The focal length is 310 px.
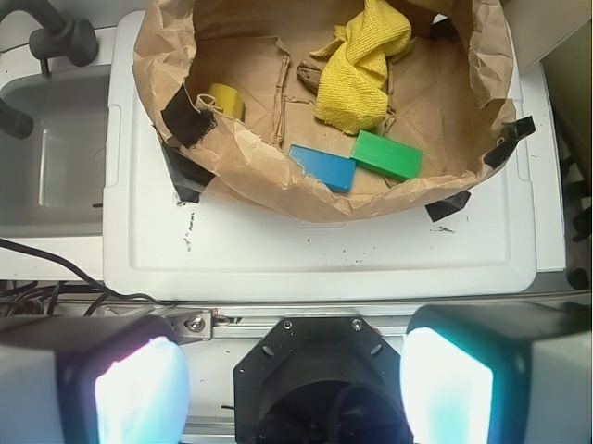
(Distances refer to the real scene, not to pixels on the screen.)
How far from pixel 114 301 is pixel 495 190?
0.378m

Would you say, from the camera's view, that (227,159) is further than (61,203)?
No

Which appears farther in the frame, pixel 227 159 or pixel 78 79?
pixel 78 79

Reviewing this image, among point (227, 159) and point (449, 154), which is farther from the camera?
point (449, 154)

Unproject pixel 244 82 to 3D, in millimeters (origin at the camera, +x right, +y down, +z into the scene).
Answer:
(-36, -137, 287)

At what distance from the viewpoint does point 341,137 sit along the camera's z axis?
0.286m

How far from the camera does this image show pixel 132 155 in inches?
11.33

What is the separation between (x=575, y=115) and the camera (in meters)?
0.416

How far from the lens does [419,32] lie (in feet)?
0.896

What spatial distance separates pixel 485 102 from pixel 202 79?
0.782 feet

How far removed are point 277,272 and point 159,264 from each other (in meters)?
0.110

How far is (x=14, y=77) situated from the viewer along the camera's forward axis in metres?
0.318

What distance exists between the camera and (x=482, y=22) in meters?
0.185

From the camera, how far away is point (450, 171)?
0.881 feet

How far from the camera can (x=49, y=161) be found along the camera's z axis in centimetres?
33.5

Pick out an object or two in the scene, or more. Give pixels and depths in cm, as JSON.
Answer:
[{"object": "white counter", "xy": [306, 260], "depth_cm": 28.0}]

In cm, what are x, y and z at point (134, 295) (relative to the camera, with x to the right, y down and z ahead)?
(-13.7, 6.5, 28.1)

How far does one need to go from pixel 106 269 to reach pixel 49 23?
0.248 metres
